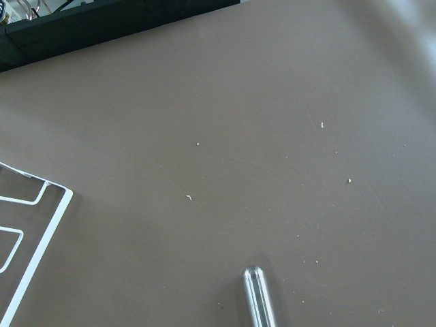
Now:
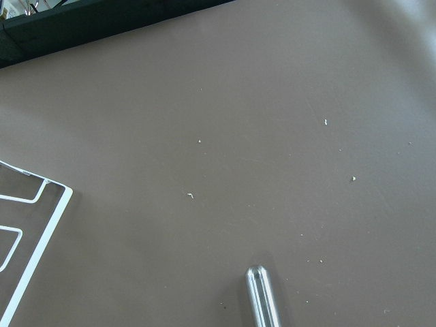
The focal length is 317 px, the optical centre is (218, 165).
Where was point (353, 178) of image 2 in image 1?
[349, 180]
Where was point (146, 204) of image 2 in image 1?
[145, 206]
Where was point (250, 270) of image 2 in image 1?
[247, 270]
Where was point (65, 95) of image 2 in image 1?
[66, 98]
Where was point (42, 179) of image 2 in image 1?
[43, 181]
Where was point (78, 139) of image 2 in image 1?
[78, 142]
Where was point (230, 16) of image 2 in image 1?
[228, 20]
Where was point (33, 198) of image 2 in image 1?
[33, 200]
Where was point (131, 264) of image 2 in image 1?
[130, 265]
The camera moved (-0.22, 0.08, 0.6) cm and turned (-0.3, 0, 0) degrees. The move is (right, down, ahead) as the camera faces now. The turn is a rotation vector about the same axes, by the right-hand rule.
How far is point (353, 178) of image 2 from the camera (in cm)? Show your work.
Same point in image 1: (349, 180)
Lens distortion: small
With the camera's turn undone = (349, 180) rotated by (0.3, 0, 0) degrees = (349, 178)
Shift in x = 349 - 353 = -4 px, too small to triangulate
Depth: about 34.4 cm
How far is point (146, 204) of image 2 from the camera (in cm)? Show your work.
Same point in image 1: (145, 206)
Lens distortion: small
With the camera's turn undone = (145, 206) rotated by (0.3, 0, 0) degrees = (145, 204)
Shift in x = 145 - 146 = -1 px, too small to triangulate
Depth: about 33.9 cm
